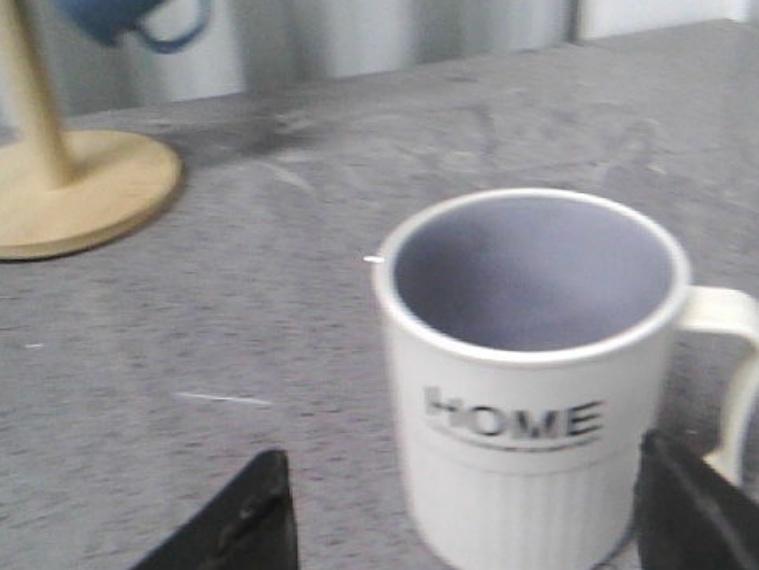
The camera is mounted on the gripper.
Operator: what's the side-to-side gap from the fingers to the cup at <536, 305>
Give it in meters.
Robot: right by 0.025 m
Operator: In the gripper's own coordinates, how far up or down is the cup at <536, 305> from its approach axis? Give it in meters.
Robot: down by 0.029 m
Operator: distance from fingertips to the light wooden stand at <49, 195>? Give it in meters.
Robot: about 0.390 m
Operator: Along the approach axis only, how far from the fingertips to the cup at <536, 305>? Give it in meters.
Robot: about 0.148 m
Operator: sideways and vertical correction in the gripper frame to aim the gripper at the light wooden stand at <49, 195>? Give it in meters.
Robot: left by 0.221 m / down by 0.036 m
